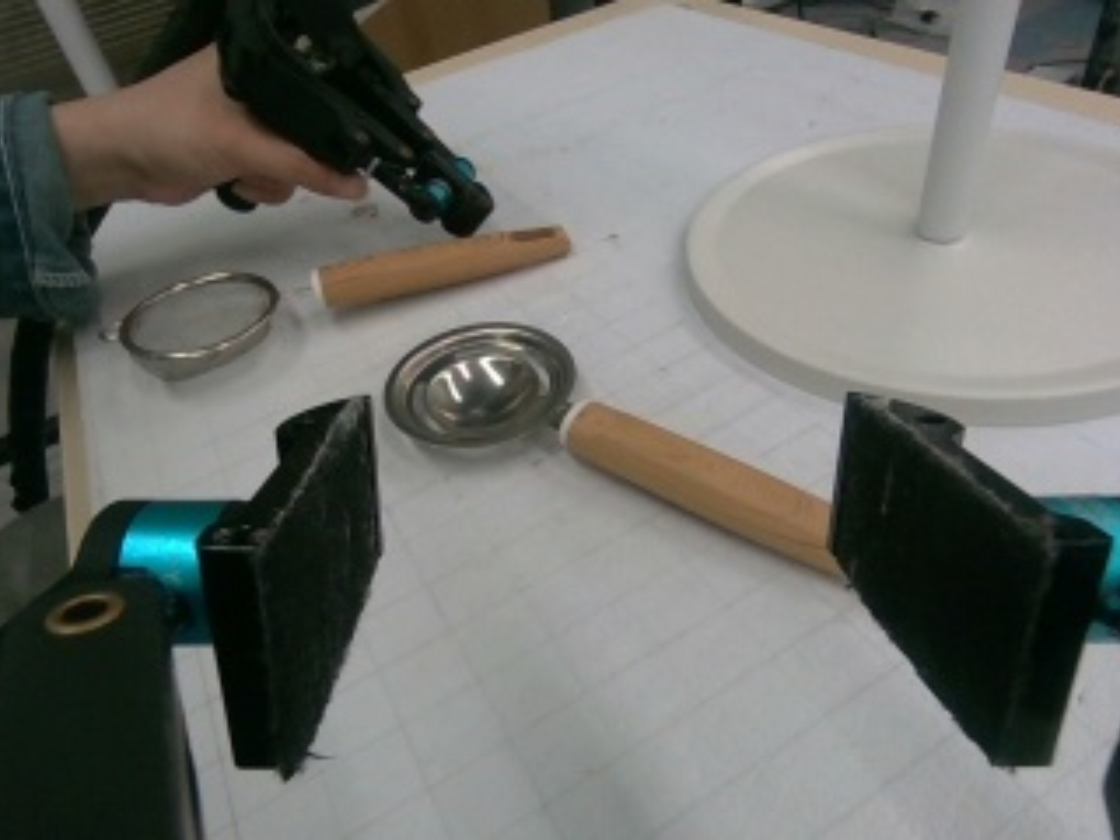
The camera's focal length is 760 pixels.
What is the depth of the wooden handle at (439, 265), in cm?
35.6
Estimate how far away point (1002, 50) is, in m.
0.261
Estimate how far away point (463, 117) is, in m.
0.532
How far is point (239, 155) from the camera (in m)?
0.346
